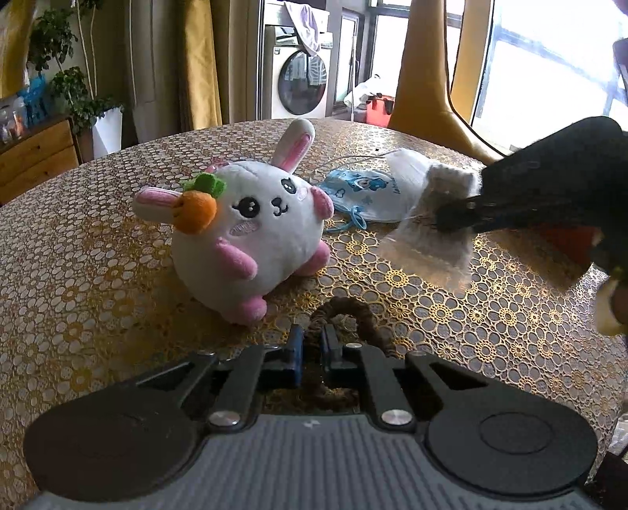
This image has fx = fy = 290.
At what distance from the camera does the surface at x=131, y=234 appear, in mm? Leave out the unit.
258

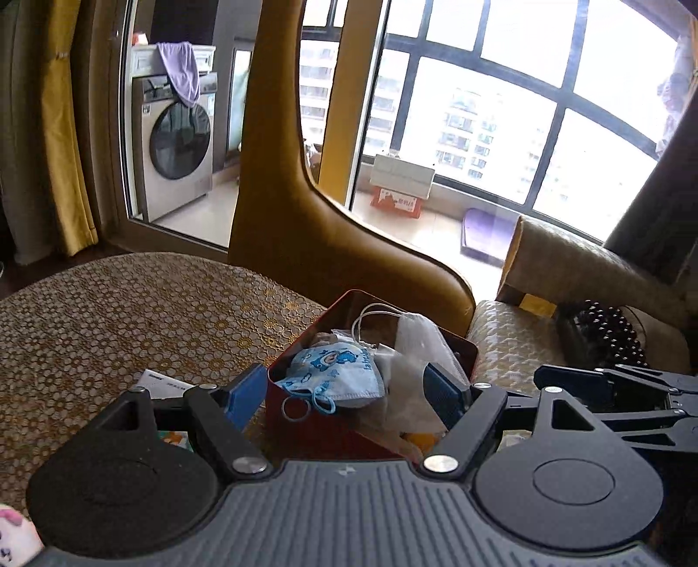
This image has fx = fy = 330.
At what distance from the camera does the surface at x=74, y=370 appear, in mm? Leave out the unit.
299

